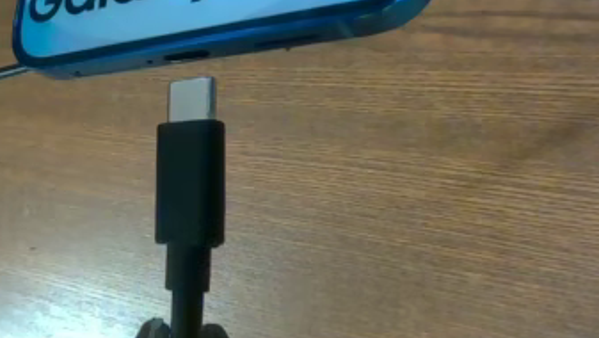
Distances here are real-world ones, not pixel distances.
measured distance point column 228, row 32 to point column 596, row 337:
25.3 cm
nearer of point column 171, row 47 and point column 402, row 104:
Point column 171, row 47
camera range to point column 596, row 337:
27.8 cm
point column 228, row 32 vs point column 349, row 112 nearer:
Point column 228, row 32
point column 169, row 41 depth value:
8.8 cm
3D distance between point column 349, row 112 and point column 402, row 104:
2.9 cm
